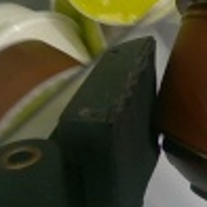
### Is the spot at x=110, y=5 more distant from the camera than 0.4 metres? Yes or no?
No

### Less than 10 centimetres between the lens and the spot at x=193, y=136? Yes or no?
Yes

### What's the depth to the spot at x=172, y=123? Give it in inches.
I'd estimate 3.1 inches.

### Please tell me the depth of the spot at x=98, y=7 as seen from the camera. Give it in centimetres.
It's roughly 17.5 centimetres from the lens.

